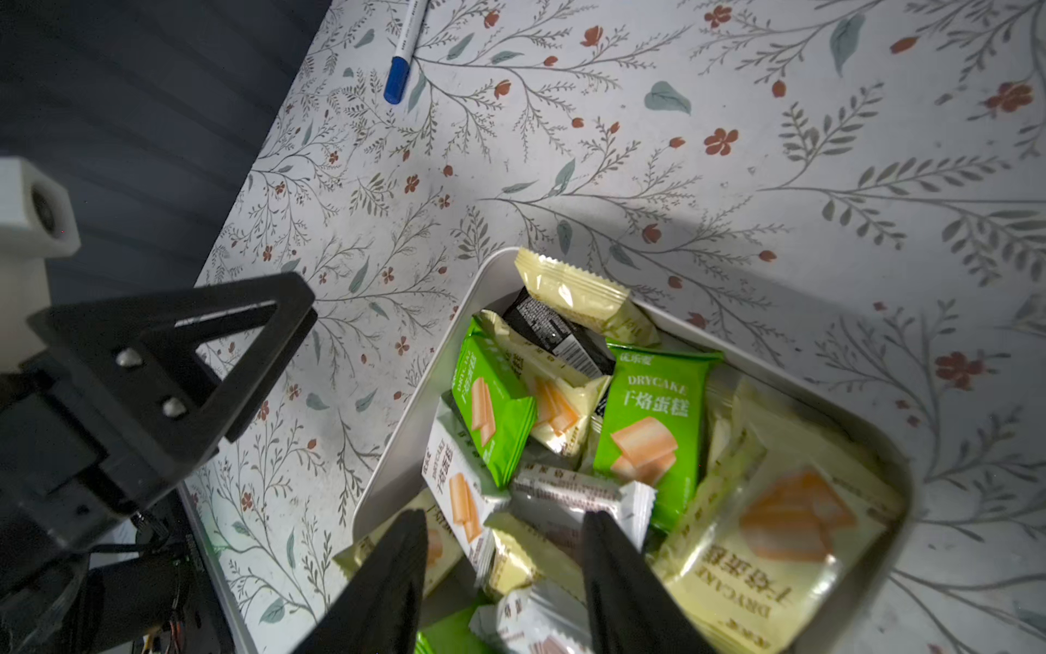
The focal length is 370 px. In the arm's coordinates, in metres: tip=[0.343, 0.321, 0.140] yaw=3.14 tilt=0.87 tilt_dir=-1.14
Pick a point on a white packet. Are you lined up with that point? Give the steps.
White packet: at (578, 498)
Going straight down, the gripper lands at: (590, 492)
Offset right in the image ≈ -0.006 m
Offset up in the image ≈ -0.002 m
Image right, in the arm's axes = (cos(yaw), sin(yaw)) = (cos(3.14), sin(3.14)) = (-1.000, 0.002)
Image up, in the arm's axes = (-sin(yaw), cos(yaw)) = (-0.002, -1.000)
Move = offset right · image right + offset up · image up = -0.006 · (-1.000, 0.002) + (-0.002) · (-0.002, -1.000) = (0.006, 0.002) m
Target = tip + move = (0.343, 0.321) + (0.006, 0.002) = (0.349, 0.323) m
Distance to move = √(0.006² + 0.002²) = 0.006 m
Lined up (within 0.02 m)? 0.006 < 0.02, so yes
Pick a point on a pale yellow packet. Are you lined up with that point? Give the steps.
Pale yellow packet: at (572, 289)
Going straight down, the gripper lands at: (590, 492)
Offset right in the image ≈ 0.007 m (as if seen from straight overhead; perspective puts the point's pixel left of the landing spot)
Offset up in the image ≈ 0.078 m
Image right, in the arm's axes = (cos(yaw), sin(yaw)) = (cos(3.14), sin(3.14)) = (-1.000, 0.002)
Image up, in the arm's axes = (-sin(yaw), cos(yaw)) = (-0.002, -1.000)
Move = offset right · image right + offset up · image up = 0.007 · (-1.000, 0.002) + 0.078 · (-0.002, -1.000) = (-0.007, -0.078) m
Target = tip + move = (0.343, 0.321) + (-0.007, -0.078) = (0.336, 0.243) m
Distance to move = √((-0.007)² + (-0.078)²) = 0.078 m
Lined up (within 0.02 m)? 0.078 ≥ 0.02, so no
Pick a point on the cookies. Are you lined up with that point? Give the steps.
Cookies: at (650, 412)
Going straight down, the gripper lands at: (590, 492)
Offset right in the image ≈ 0.028 m
Offset up in the image ≈ 0.034 m
Image right, in the arm's axes = (cos(yaw), sin(yaw)) = (cos(3.14), sin(3.14)) = (-1.000, 0.002)
Image up, in the arm's axes = (-sin(yaw), cos(yaw)) = (-0.002, -1.000)
Move = offset right · image right + offset up · image up = 0.028 · (-1.000, 0.002) + 0.034 · (-0.002, -1.000) = (-0.028, -0.034) m
Target = tip + move = (0.343, 0.321) + (-0.028, -0.034) = (0.315, 0.287) m
Distance to move = √((-0.028)² + (-0.034)²) = 0.044 m
Lined up (within 0.02 m)? 0.044 ≥ 0.02, so no
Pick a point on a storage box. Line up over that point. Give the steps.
Storage box: at (408, 447)
Going straight down, the gripper lands at: (590, 492)
Offset right in the image ≈ -0.110 m
Offset up in the image ≈ 0.018 m
Image right, in the arm's axes = (cos(yaw), sin(yaw)) = (cos(3.14), sin(3.14)) = (-1.000, 0.002)
Image up, in the arm's axes = (-sin(yaw), cos(yaw)) = (-0.002, -1.000)
Move = offset right · image right + offset up · image up = -0.110 · (-1.000, 0.002) + 0.018 · (-0.002, -1.000) = (0.110, -0.018) m
Target = tip + move = (0.343, 0.321) + (0.110, -0.018) = (0.453, 0.303) m
Distance to move = √(0.110² + (-0.018)²) = 0.111 m
Already lined up (within 0.02 m)? 0.111 ≥ 0.02, so no
